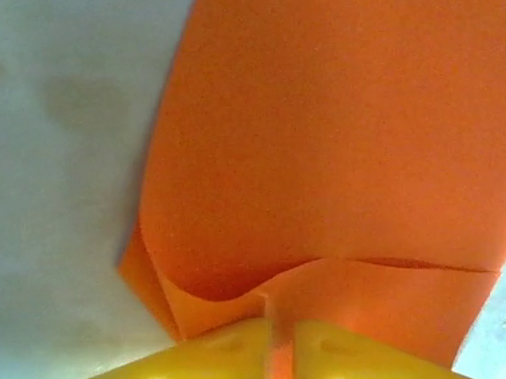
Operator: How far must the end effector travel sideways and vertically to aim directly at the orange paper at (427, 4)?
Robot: right 0.8 inches, up 2.3 inches
